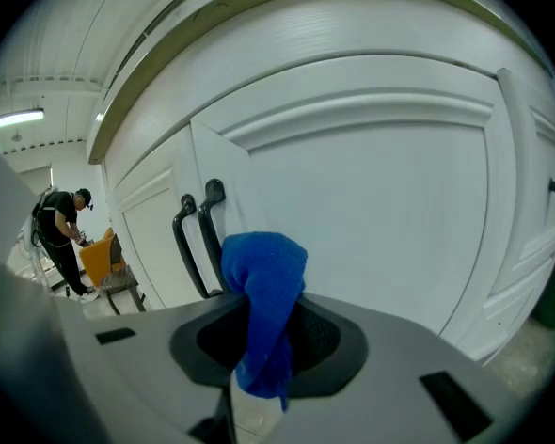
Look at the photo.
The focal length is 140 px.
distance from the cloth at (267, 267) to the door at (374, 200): 0.08 m
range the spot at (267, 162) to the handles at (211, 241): 0.07 m
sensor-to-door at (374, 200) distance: 0.08 m
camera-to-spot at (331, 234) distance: 0.10 m
